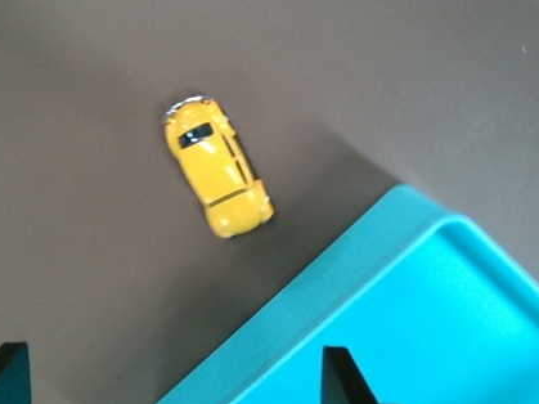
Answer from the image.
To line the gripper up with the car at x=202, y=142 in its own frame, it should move 5 mm right and 62 mm up.
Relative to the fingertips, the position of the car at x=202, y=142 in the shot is higher.
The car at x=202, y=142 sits 197 mm from the gripper's fingertips.
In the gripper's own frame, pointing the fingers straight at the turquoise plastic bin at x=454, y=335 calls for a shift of 213 mm right and 100 mm down.
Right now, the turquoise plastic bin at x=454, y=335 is 331 mm from the gripper tips.
